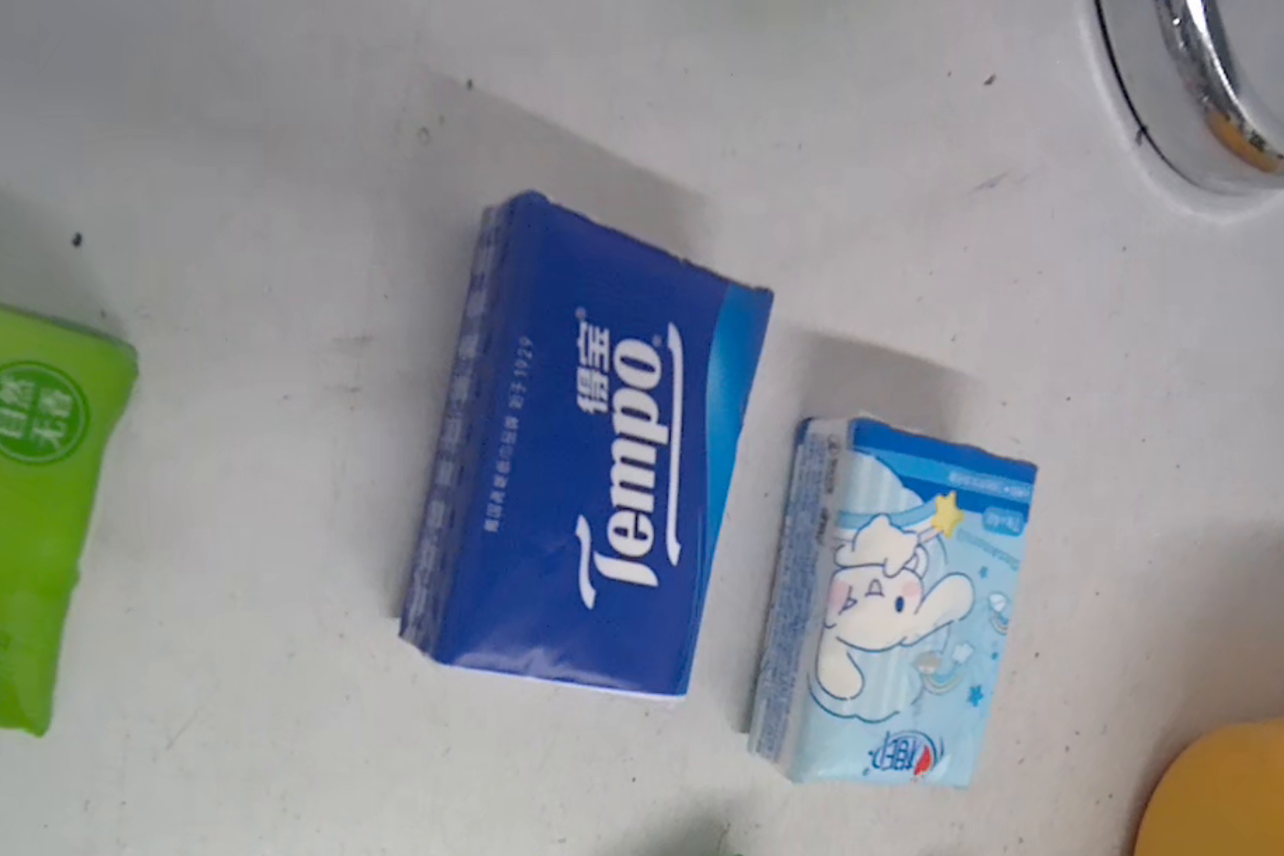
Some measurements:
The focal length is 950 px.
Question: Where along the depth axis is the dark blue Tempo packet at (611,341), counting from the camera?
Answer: The camera is 15.7 cm from the dark blue Tempo packet at (611,341).

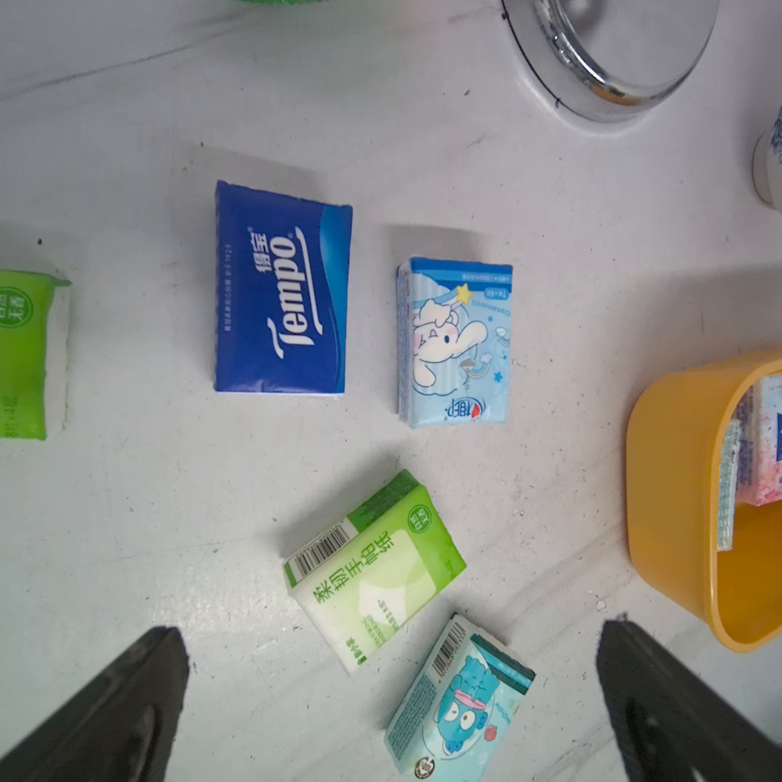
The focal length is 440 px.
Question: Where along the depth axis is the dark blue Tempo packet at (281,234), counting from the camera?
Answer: The camera is 16.6 cm from the dark blue Tempo packet at (281,234).

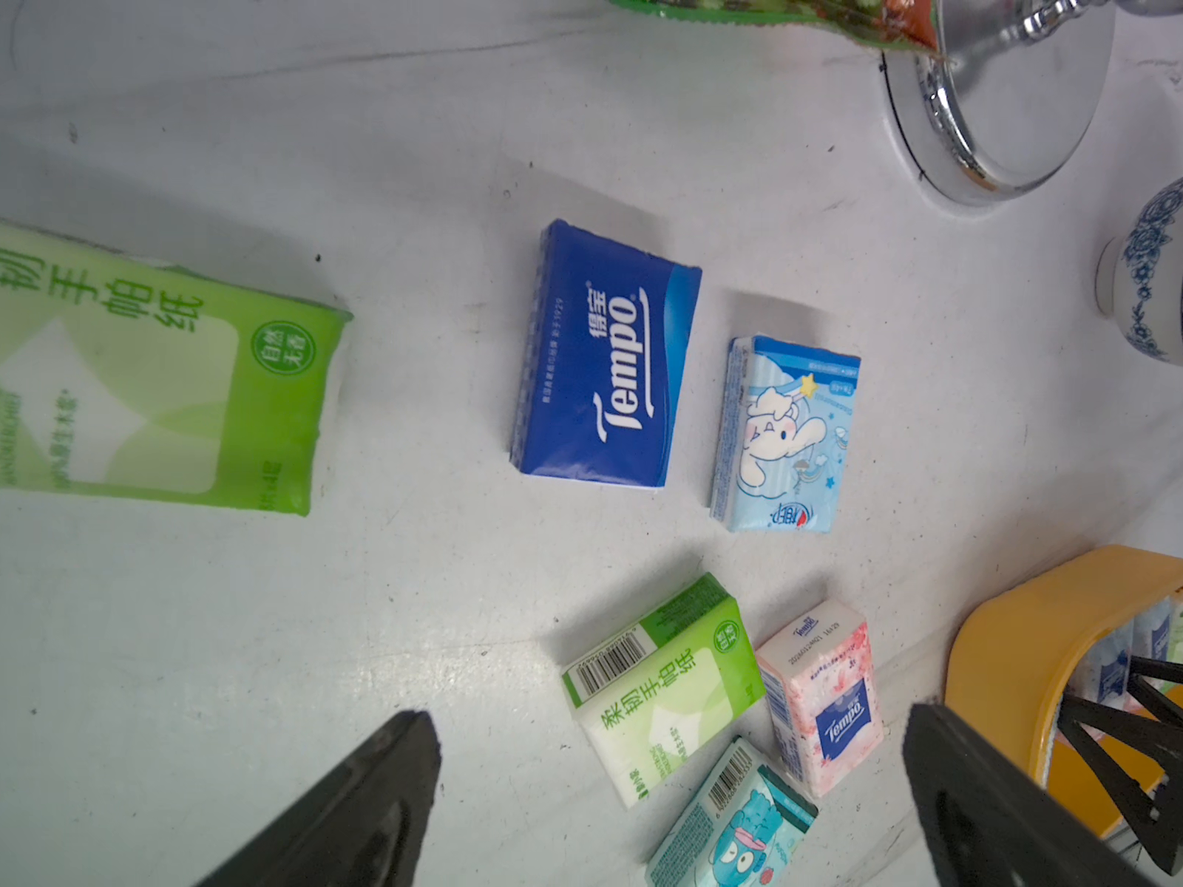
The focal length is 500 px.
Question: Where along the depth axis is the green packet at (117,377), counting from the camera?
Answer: The camera is 10.8 cm from the green packet at (117,377).

